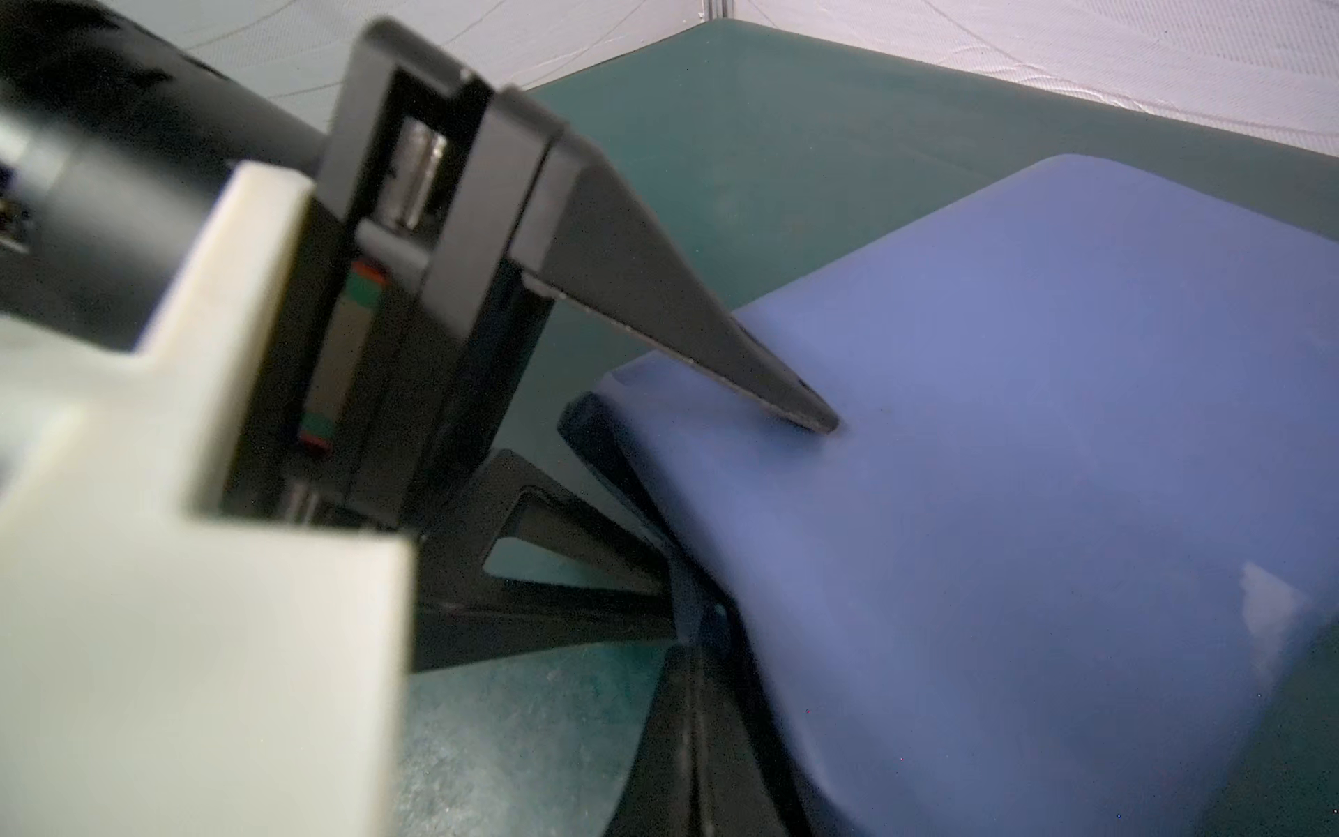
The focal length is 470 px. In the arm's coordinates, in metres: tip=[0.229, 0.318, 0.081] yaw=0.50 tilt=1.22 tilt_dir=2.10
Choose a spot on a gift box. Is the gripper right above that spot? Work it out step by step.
Gift box: at (601, 448)
Where the gripper would land: (684, 671)
Offset right in the image ≈ -0.024 m
Offset up in the image ≈ 0.055 m
Image right, in the arm's axes = (cos(yaw), sin(yaw)) = (cos(0.50), sin(0.50)) = (0.878, 0.479)
Image up, in the arm's axes = (-sin(yaw), cos(yaw)) = (-0.479, 0.878)
Move = offset right × image right + offset up × image up = -0.024 × (0.878, 0.479) + 0.055 × (-0.479, 0.878) = (-0.047, 0.037) m
Target = tip + move = (0.229, 0.318) + (-0.047, 0.037) = (0.182, 0.355) m
Distance to move = √((-0.047)² + 0.037²) = 0.060 m
Lined up (within 0.02 m)? 0.060 ≥ 0.02, so no
